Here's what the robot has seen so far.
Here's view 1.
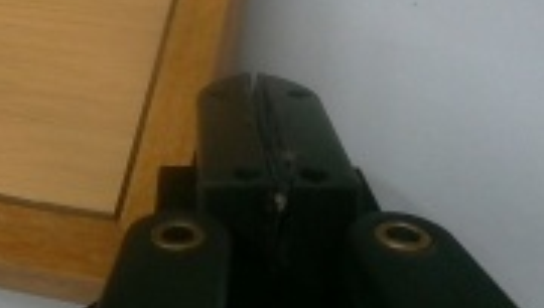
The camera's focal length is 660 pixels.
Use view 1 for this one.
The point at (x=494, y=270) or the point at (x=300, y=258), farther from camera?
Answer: That would be the point at (x=494, y=270).
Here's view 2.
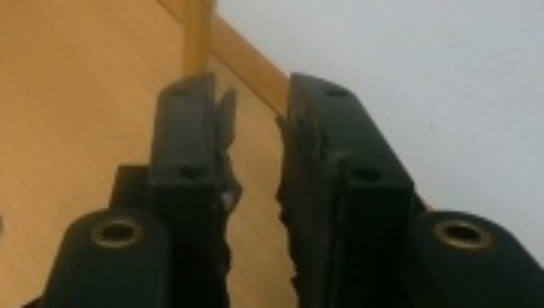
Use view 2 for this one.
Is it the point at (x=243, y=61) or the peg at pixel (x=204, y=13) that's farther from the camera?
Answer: Looks like the point at (x=243, y=61).
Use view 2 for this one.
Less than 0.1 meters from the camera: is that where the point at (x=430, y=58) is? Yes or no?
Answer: no
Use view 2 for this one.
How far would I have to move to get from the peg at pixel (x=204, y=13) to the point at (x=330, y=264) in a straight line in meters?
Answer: Around 0.06 meters, point to point.
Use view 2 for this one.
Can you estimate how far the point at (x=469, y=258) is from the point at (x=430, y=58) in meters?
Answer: Best guess: 0.13 meters.
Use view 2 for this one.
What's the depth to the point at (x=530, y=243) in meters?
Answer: Somewhere near 0.17 meters.
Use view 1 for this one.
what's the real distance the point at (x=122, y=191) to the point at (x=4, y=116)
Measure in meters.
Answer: Best guess: 0.02 meters.
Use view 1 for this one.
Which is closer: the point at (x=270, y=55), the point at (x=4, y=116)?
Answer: The point at (x=4, y=116) sits closer.
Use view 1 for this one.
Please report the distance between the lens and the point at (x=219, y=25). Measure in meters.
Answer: The depth is 0.09 meters.
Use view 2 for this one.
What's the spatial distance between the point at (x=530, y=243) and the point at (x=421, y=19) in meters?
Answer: My estimate is 0.07 meters.
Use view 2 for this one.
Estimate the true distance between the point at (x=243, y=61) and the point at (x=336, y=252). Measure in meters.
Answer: About 0.09 meters apart.
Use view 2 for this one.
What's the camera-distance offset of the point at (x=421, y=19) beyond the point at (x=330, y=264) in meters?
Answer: Roughly 0.12 meters.
